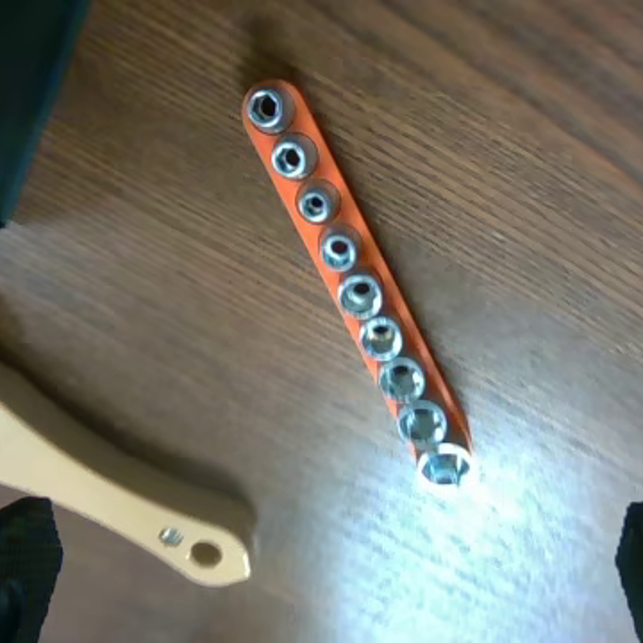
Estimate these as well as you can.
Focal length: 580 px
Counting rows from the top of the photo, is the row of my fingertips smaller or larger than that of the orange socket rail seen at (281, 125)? larger
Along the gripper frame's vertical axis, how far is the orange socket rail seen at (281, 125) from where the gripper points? up by 56 mm
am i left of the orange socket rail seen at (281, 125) no
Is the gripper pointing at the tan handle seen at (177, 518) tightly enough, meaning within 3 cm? no
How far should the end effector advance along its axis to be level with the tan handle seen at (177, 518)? about 68 mm
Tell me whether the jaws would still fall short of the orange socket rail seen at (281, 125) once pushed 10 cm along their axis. no
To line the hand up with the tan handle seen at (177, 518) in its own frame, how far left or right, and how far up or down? left by 51 mm, down by 62 mm
